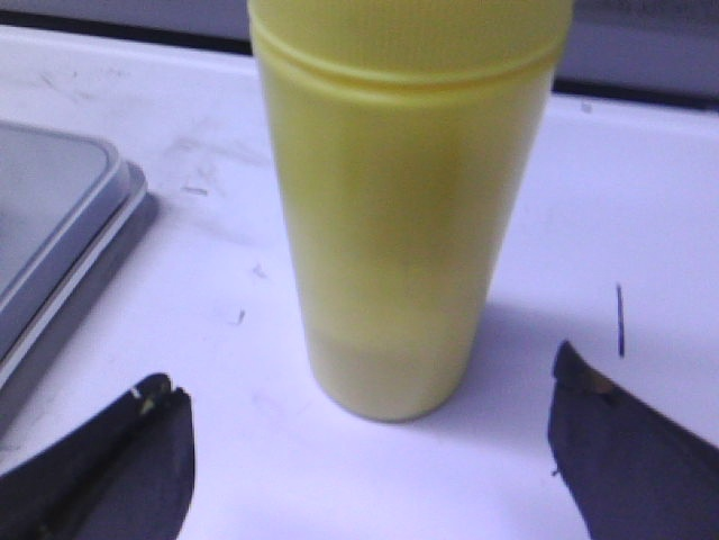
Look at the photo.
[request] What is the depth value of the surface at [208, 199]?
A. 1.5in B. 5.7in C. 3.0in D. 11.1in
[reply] D.
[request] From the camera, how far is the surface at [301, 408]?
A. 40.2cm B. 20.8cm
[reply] B.
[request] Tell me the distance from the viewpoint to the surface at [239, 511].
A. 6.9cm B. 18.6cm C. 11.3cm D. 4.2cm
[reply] B.
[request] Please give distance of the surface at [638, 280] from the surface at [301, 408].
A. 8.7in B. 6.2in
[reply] B.
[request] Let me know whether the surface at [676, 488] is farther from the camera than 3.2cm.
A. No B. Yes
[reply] B.
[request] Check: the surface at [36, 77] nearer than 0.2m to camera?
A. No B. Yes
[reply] A.
